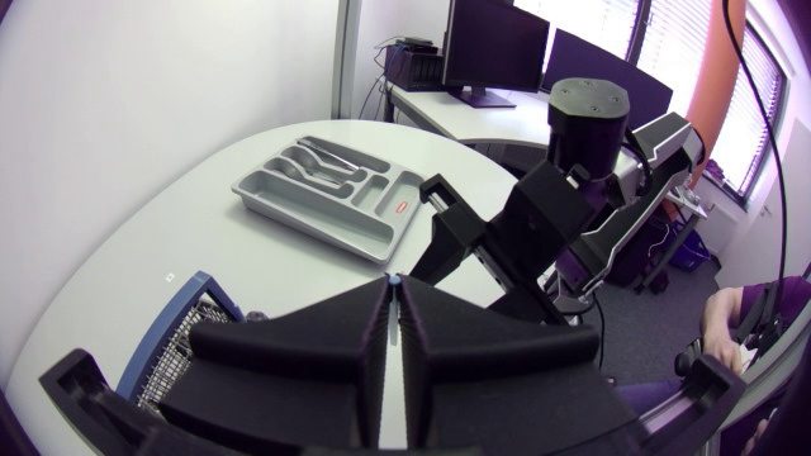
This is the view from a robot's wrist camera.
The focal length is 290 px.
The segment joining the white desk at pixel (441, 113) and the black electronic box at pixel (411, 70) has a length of 287 millimeters.
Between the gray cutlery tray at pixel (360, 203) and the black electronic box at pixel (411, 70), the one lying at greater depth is the black electronic box.
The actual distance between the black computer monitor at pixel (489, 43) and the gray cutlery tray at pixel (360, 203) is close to 1032 millimeters.
